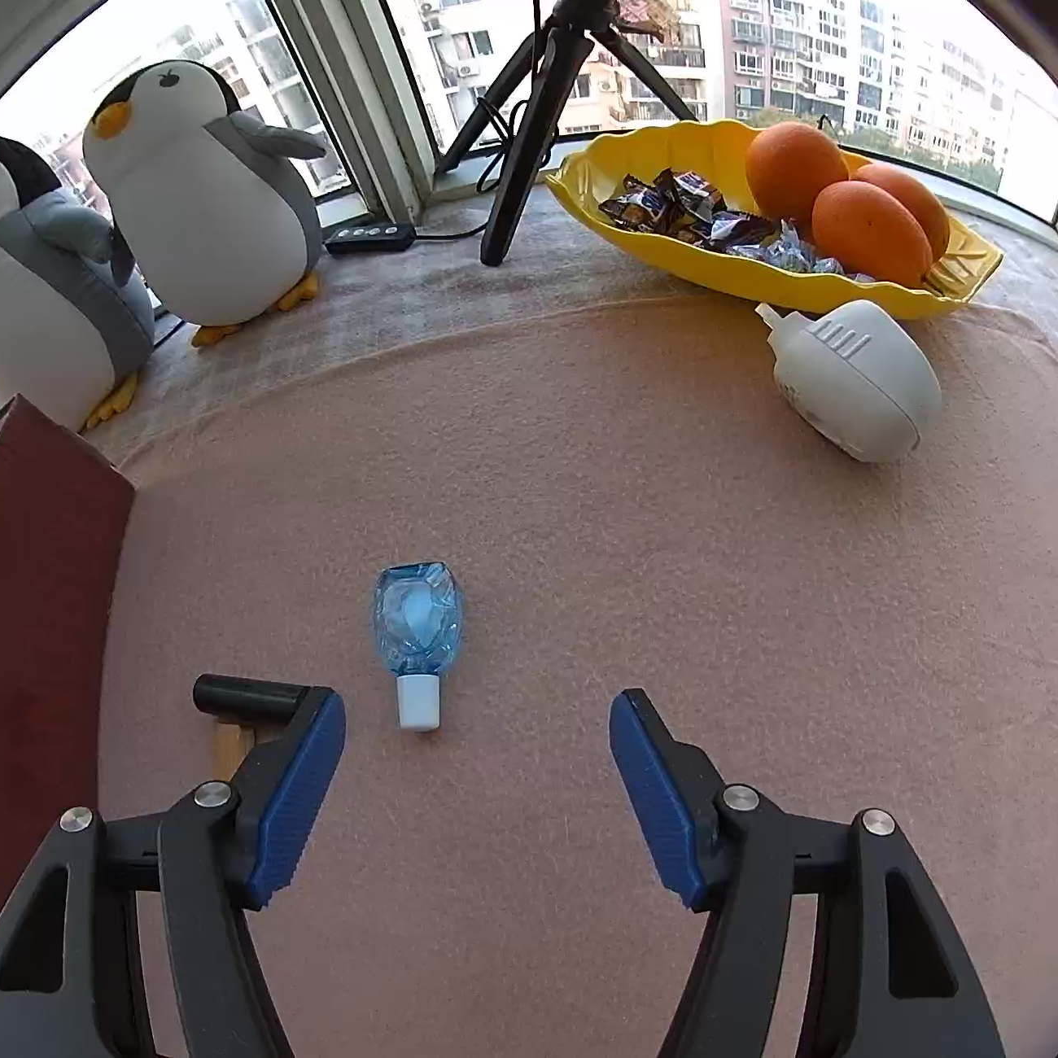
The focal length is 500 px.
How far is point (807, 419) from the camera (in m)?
0.17
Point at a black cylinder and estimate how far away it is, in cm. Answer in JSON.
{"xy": [249, 696], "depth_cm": 16.5}
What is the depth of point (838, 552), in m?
0.15
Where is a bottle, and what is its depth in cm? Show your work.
Pixel: (419, 631)
Edge pixels: (417, 564), (417, 732)
Size in the image = 732 − 564 = 168 px
True size ≈ 5.6 cm
Depth = focal length × true size / size in the image = 500 × 5.6 / 168 = 16.7 cm
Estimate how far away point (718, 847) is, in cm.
6.5
